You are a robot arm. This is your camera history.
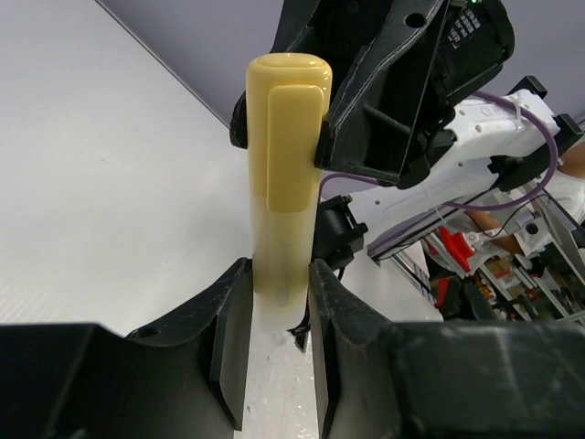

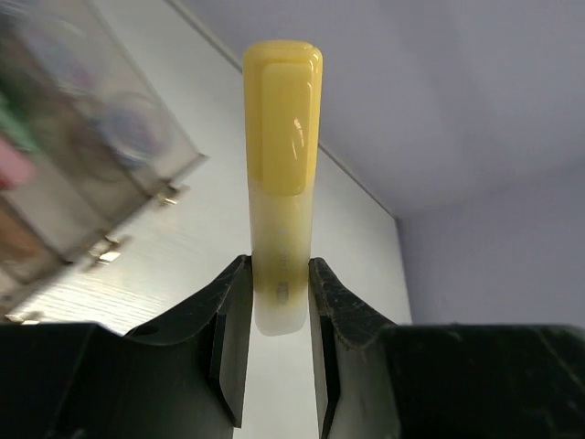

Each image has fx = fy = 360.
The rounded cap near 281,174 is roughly 2.2 cm across.
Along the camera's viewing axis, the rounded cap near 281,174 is 11.8 cm out.
